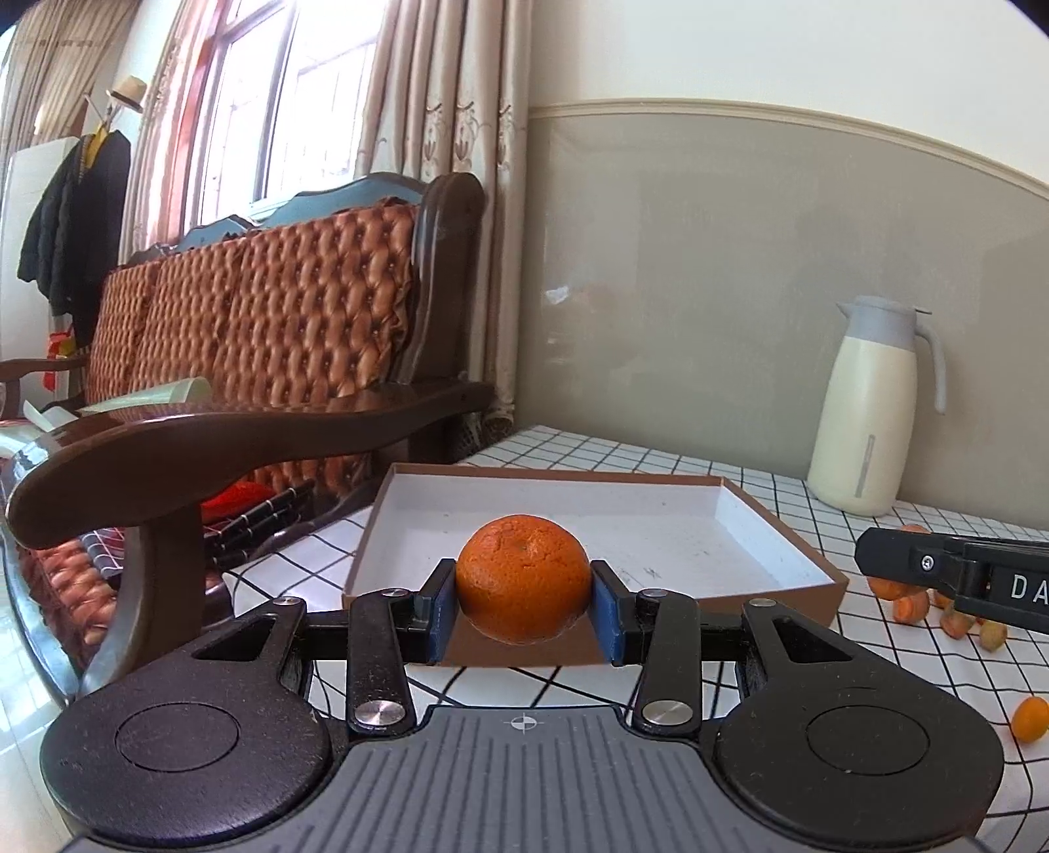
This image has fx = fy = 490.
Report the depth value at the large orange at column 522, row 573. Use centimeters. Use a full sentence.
The distance from the camera to the large orange at column 522, row 573 is 12.7 centimeters.
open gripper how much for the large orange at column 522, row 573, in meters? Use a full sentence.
Side to side, the width of the large orange at column 522, row 573 is about 0.038 meters.
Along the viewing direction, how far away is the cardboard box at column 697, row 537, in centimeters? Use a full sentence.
The cardboard box at column 697, row 537 is at a depth of 43.4 centimeters.
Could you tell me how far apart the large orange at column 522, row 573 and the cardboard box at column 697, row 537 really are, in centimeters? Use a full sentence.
The straight-line distance between the large orange at column 522, row 573 and the cardboard box at column 697, row 537 is 35.0 centimeters.
